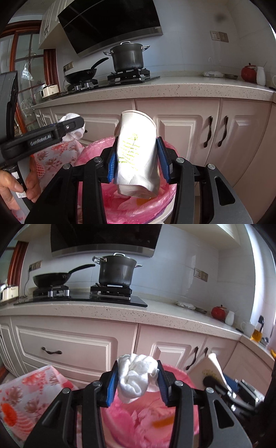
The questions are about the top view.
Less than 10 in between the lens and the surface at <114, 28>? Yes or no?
No.

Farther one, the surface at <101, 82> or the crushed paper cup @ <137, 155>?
surface at <101, 82>

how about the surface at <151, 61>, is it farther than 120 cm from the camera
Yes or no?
No.

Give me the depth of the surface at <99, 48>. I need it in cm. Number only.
83.2

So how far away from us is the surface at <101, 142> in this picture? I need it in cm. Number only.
28.5

